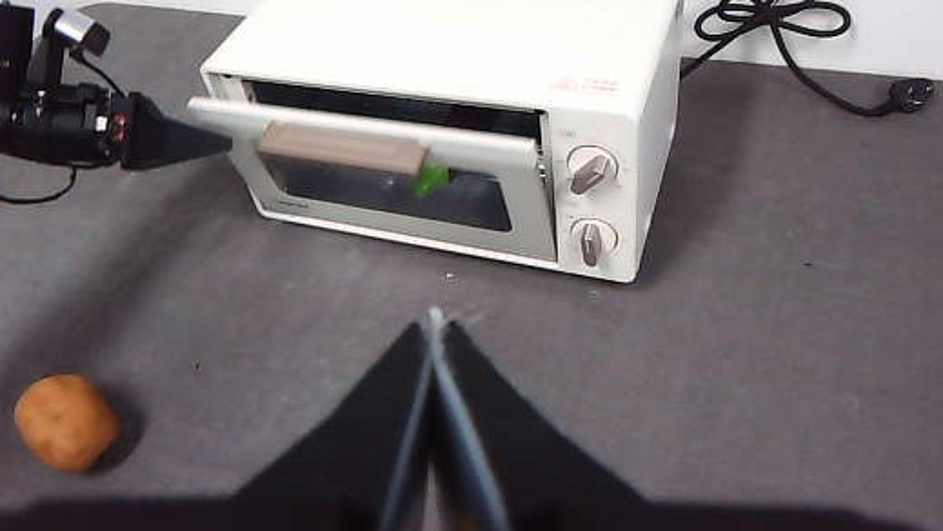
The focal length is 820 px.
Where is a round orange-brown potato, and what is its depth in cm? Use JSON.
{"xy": [64, 417], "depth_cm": 61.7}
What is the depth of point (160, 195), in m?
0.87
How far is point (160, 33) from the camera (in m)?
1.13
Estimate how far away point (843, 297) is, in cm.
67.0
